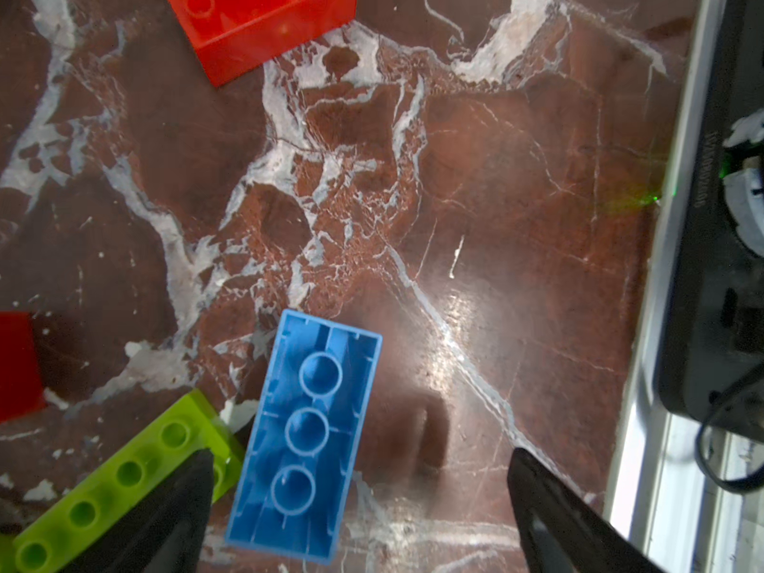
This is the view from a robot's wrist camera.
Operator: If the hand sits mid-frame, which side of it, right or left, has less room to spare because of the red lego at pixel (239,32)?
Robot: Left.
Operator: If the items were listed from top to bottom as they appear in the image, would the lime green lego at pixel (188,428) come after the red lego at pixel (239,32)?
Robot: Yes.
Operator: Sorting the lime green lego at pixel (188,428) and the red lego at pixel (239,32) by pixel row counted from the top, largest first, which ends up first in the list: the lime green lego at pixel (188,428) or the red lego at pixel (239,32)?
Robot: The lime green lego.
